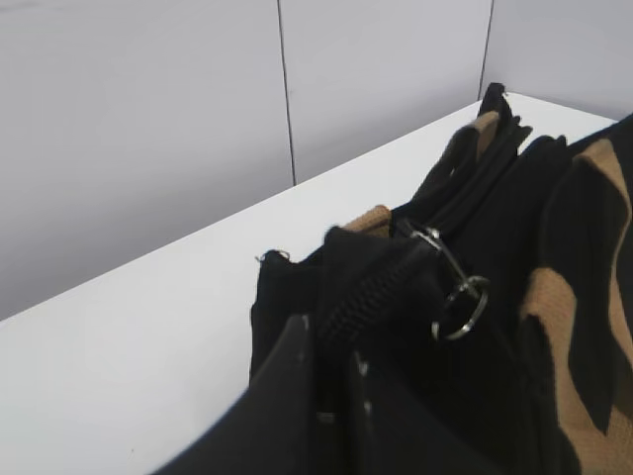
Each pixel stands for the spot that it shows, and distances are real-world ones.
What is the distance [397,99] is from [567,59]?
0.895 feet

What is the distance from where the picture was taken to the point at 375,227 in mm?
198

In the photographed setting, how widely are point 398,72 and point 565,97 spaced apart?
0.284 metres

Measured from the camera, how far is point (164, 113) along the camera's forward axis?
0.503m

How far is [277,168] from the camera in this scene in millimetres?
634

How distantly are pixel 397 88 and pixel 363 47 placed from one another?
0.104 m

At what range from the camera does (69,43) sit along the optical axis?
0.421m

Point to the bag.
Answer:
[524, 219]

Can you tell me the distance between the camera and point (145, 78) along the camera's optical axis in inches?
18.77

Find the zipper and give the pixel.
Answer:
(455, 265)

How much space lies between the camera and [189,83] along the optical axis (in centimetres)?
50.8

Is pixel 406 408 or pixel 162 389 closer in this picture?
pixel 406 408

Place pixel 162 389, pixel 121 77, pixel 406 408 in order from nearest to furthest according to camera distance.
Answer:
pixel 406 408 → pixel 162 389 → pixel 121 77

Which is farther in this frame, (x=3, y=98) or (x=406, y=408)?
(x=3, y=98)

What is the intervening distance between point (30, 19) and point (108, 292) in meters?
0.231

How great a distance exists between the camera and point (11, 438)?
307mm

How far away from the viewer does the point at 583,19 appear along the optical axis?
0.718m

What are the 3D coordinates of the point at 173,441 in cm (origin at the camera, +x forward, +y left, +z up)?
(30.2, 9.0, -13.4)

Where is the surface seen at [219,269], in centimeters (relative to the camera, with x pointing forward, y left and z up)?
(43.7, 9.1, -4.1)
